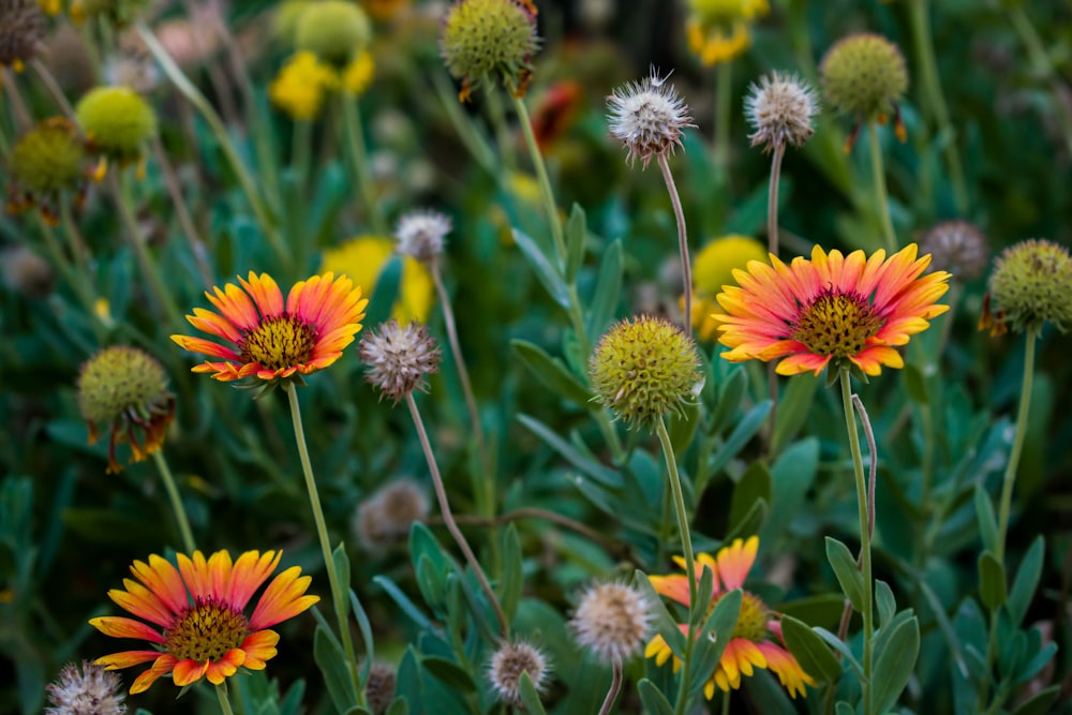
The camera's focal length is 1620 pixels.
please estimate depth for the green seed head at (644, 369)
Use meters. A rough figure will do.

It's roughly 0.41 meters from the lens.

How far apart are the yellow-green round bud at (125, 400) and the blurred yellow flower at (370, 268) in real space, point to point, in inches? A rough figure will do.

I'd say 7 inches.

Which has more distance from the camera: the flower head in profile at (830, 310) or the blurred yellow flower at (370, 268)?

The blurred yellow flower sits farther back.

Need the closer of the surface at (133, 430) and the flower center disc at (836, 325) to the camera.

Pretty sure it's the flower center disc at (836, 325).

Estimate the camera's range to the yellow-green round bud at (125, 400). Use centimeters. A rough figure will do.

About 49 centimeters from the camera.

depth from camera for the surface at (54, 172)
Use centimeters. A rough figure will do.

54 centimeters or so.

